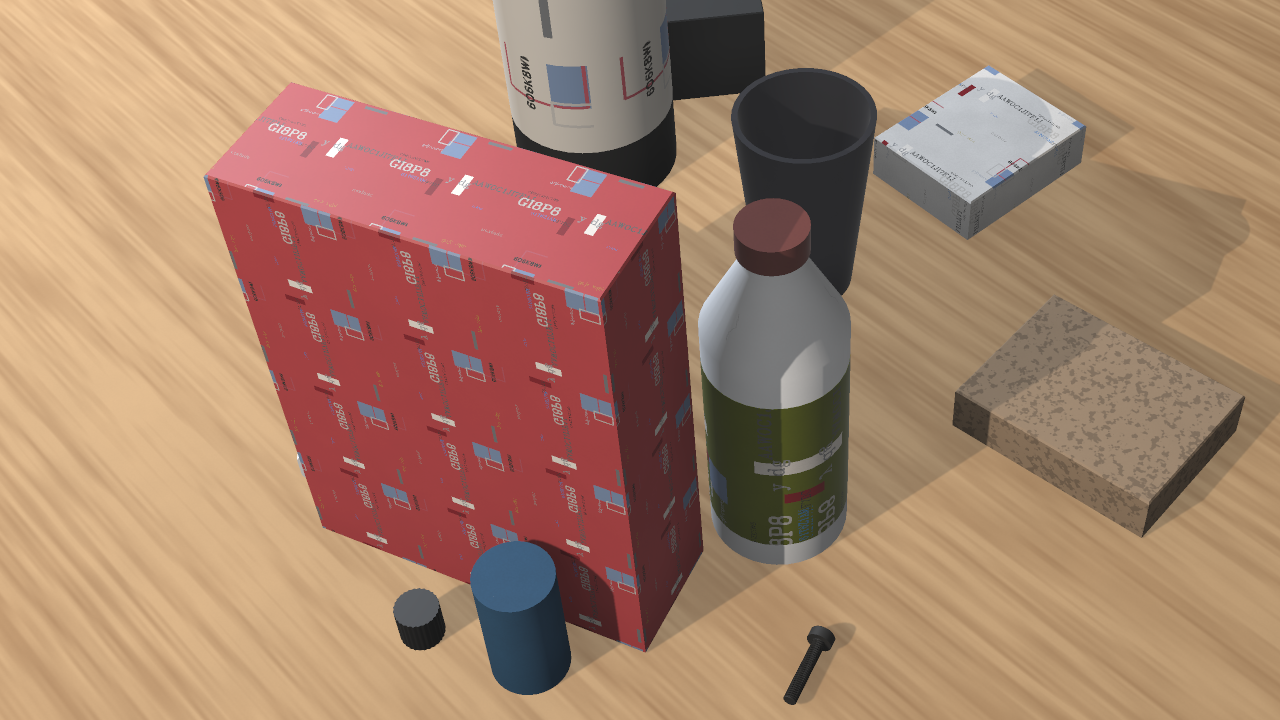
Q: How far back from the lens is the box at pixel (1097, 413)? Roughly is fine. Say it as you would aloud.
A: Eighty-two centimetres.
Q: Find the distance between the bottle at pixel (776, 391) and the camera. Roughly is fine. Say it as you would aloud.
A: Seventy-two centimetres.
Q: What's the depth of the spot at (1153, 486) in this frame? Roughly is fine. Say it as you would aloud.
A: Seventy-nine centimetres.
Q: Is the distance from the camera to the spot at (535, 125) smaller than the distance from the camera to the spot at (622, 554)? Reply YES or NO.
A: NO.
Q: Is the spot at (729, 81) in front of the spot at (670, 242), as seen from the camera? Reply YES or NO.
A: NO.
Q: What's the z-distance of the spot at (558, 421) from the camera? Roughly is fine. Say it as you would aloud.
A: Sixty-eight centimetres.
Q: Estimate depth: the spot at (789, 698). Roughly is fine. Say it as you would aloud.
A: Seventy-five centimetres.
